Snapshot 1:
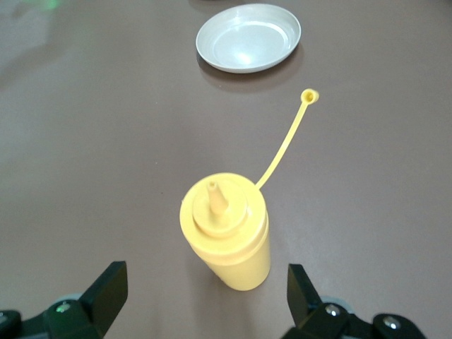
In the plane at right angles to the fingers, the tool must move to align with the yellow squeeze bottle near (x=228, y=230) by 11 mm to the right and 21 mm up.
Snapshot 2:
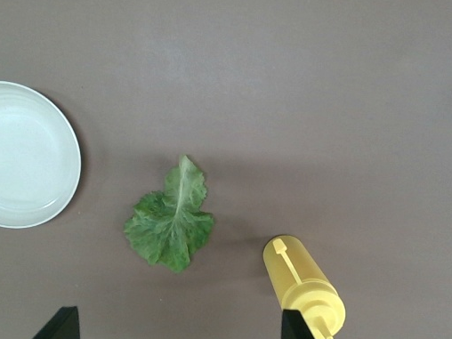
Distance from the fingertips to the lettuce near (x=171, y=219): 323 mm.
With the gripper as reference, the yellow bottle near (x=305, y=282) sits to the right.
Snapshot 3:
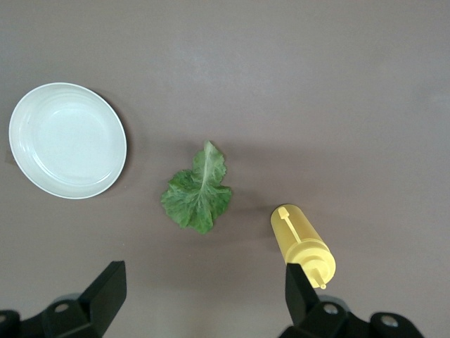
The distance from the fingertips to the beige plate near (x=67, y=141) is 429 mm.
